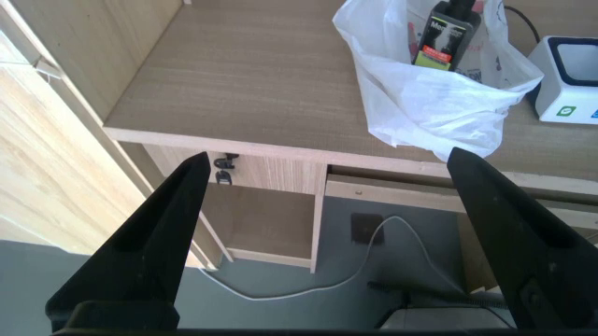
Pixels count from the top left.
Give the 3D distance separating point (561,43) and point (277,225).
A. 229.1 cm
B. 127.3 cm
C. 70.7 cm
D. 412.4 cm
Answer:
C. 70.7 cm
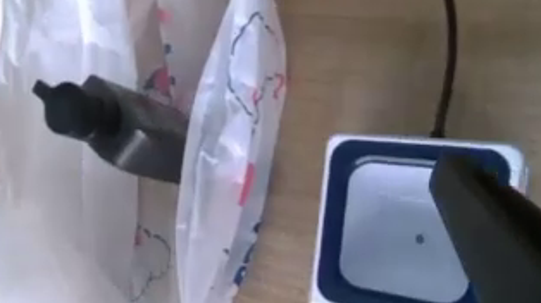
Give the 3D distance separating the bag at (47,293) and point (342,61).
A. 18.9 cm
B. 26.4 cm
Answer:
B. 26.4 cm
